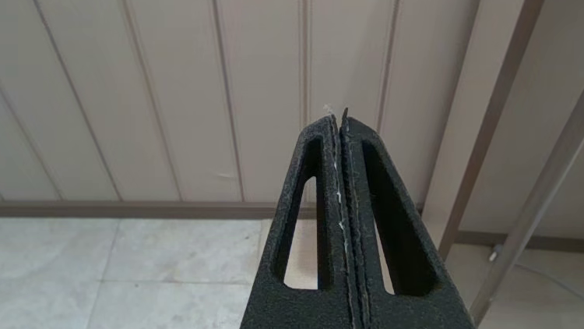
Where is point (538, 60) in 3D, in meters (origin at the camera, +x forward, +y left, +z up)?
(0.728, -0.356, 0.150)

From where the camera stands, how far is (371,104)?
2.753 ft

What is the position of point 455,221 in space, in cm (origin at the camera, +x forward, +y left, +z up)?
(73.6, -23.6, -8.2)

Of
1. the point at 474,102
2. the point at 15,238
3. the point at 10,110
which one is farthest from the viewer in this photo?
the point at 15,238

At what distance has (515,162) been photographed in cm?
89.0

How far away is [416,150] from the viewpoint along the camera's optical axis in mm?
917

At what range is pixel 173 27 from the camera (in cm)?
74.0

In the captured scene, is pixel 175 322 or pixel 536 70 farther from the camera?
pixel 175 322

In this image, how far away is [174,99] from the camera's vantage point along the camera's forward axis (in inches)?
33.31

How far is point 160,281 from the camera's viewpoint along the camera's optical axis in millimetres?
976

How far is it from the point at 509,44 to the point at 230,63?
1.390 feet

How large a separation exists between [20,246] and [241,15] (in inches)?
26.77

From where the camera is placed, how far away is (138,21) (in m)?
0.734

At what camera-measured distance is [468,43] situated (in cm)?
72.8

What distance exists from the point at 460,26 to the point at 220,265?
61.4cm

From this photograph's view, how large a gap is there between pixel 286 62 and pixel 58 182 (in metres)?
0.548

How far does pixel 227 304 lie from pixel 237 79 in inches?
16.35

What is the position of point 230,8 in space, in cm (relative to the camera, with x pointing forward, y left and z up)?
(71.5, 8.6, 21.9)

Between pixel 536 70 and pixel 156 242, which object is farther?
pixel 156 242

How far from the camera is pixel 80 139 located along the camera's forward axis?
3.019 feet

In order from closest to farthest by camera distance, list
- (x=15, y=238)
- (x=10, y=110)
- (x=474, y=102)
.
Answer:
(x=474, y=102)
(x=10, y=110)
(x=15, y=238)

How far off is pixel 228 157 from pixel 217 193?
0.115 meters

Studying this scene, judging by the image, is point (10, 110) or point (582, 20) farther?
point (10, 110)
